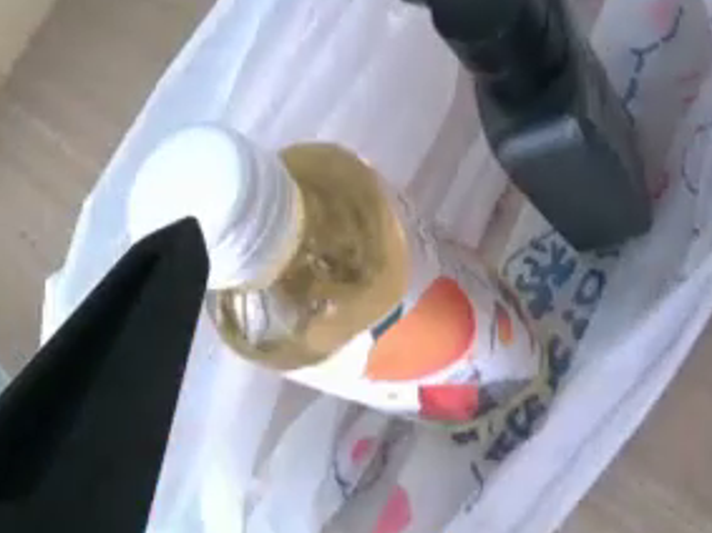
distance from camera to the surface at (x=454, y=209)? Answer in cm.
Maybe 37.4 cm.

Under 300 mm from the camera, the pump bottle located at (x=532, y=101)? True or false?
true

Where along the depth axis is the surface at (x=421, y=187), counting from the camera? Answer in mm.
I'd say 376 mm.

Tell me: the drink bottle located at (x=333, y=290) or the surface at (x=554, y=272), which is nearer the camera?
The closer one is the drink bottle located at (x=333, y=290).

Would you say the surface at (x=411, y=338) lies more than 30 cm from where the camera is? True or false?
false

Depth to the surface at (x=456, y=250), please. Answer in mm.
It's 270 mm away.

